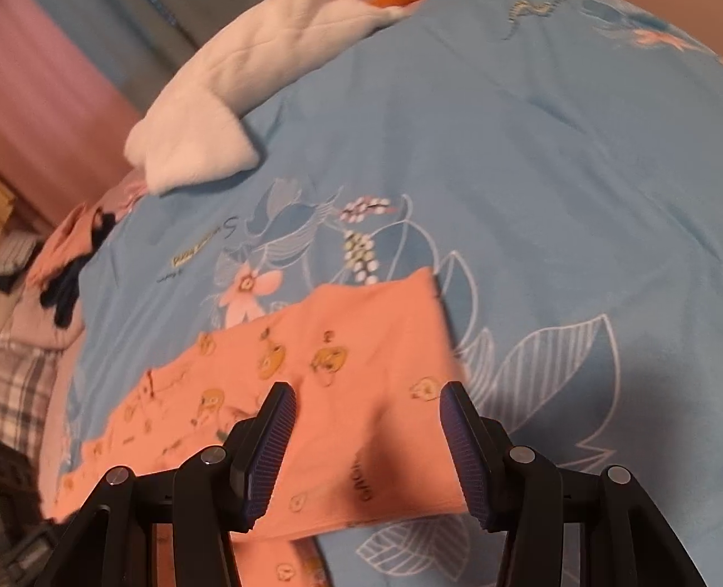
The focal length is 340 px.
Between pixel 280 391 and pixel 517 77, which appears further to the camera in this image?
pixel 517 77

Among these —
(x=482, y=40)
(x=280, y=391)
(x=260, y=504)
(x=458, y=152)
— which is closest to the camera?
(x=260, y=504)

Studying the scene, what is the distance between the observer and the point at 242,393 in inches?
9.65

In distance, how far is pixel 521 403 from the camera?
146 millimetres

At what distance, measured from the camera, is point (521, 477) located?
6.6 cm

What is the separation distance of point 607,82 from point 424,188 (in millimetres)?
217

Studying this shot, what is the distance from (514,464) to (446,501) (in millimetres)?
67

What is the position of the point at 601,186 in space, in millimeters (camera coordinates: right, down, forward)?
(156, -72, 176)

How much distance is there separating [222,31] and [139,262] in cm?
44.9

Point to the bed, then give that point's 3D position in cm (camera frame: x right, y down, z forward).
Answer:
[326,124], at (-4.5, -21.2, 39.6)

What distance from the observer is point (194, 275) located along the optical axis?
1.382 ft

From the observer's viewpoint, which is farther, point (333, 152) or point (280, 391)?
point (333, 152)

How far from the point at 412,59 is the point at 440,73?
61 mm

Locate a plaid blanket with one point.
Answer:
(11, 382)

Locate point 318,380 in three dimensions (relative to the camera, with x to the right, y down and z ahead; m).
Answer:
(-0.027, 0.054, 0.208)

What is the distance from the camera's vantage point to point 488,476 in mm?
68

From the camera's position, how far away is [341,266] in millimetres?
260

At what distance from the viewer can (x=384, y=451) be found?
152 mm

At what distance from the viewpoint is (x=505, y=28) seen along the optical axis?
1.014 ft
